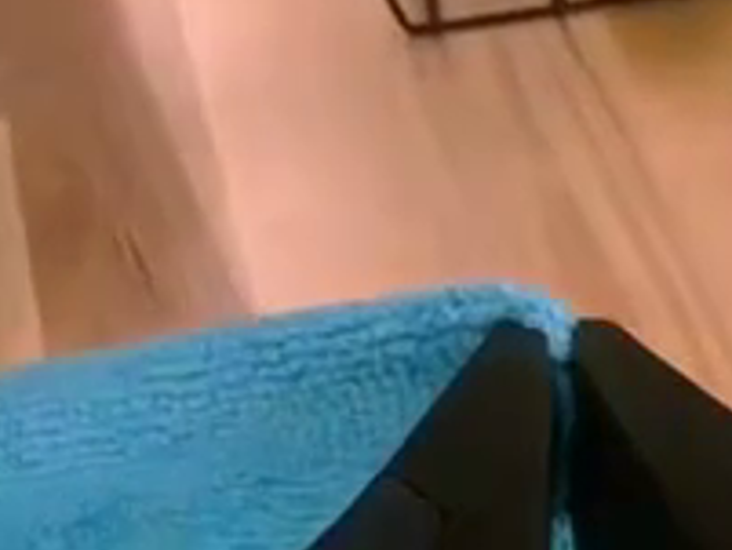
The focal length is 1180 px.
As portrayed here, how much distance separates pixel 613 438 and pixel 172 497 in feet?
0.492

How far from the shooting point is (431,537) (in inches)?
2.65

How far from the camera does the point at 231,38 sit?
27.9 centimetres

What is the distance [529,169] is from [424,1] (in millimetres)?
51

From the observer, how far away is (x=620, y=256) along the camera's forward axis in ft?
0.794

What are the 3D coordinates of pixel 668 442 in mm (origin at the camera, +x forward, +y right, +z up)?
(79, 20, -11)

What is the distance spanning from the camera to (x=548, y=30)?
26.7cm

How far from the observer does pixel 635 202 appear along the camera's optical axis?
247mm

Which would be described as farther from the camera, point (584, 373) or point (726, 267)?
point (726, 267)

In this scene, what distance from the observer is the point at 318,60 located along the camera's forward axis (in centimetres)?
27.3

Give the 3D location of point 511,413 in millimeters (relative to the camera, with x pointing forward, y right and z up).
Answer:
(85, 11, -10)

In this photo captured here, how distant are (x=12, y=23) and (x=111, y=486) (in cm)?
12.6

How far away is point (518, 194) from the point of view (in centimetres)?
25.1

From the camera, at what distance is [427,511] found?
0.231 ft

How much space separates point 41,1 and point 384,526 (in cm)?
25.0

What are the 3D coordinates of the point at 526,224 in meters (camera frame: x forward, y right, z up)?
(0.248, 0.034, 0.011)

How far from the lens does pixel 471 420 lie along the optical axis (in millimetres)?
84

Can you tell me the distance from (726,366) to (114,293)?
0.415ft
